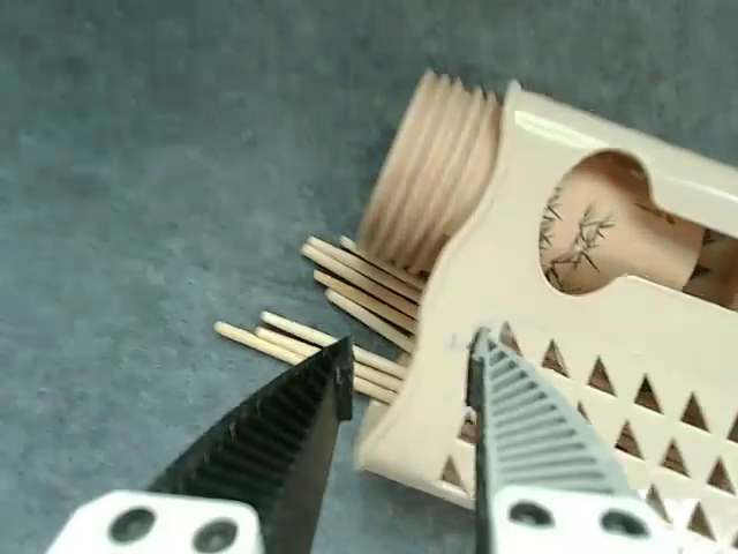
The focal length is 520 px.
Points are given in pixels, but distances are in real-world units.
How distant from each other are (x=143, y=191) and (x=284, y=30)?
0.100 m

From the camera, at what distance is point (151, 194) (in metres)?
0.245

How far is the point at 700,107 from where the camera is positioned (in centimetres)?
22.9

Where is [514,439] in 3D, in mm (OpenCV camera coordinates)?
(25, 28, 91)

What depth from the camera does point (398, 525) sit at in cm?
23.8

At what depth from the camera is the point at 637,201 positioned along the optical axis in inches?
6.90

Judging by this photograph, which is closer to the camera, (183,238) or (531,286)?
(531,286)

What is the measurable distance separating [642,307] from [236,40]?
207mm

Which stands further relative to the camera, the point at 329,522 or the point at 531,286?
the point at 329,522

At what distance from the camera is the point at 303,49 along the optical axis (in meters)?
0.243

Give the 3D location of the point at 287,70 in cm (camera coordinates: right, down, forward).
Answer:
(-3.8, -9.5, 24.3)

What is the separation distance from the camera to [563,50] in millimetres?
234

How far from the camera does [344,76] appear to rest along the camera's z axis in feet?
0.790

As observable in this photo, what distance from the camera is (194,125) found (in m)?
0.245

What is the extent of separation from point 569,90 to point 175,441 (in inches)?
9.46

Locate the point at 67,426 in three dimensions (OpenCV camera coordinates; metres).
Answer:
(-0.143, 0.071, 0.247)

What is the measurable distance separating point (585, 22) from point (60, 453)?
1.027 ft

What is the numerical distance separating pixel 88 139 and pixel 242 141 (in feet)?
0.244

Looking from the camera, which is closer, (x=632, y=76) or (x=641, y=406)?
(x=641, y=406)

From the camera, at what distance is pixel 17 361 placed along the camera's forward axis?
248 mm
